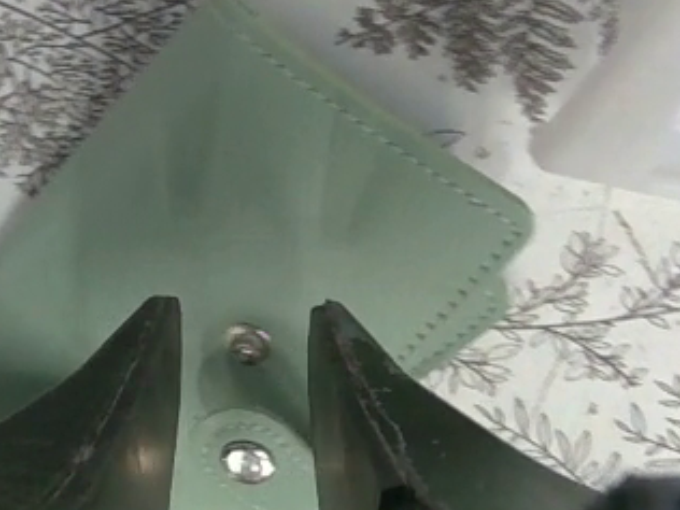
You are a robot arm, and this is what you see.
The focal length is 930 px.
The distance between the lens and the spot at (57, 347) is one hundred eighty-one millimetres.
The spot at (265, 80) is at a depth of one hundred fifty-eight millimetres.
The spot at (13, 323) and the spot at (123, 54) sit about fifty-seven millimetres from each other.
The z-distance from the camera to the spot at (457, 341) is one hundred seventy-six millimetres.
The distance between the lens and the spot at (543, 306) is one hundred eighty-eight millimetres.
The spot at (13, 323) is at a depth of one hundred eighty millimetres.
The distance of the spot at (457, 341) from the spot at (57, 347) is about seventy-eight millimetres.
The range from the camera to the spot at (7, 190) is one hundred eighty-two millimetres.
